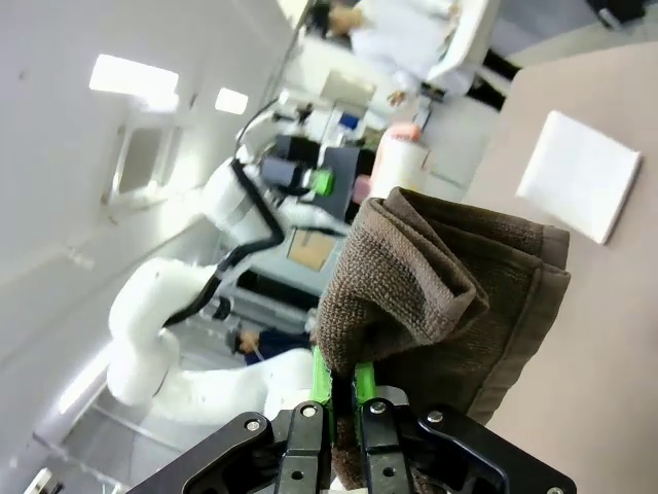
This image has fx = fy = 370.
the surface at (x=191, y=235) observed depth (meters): 4.307
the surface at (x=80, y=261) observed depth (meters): 2.075
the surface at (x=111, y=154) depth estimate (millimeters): 2192
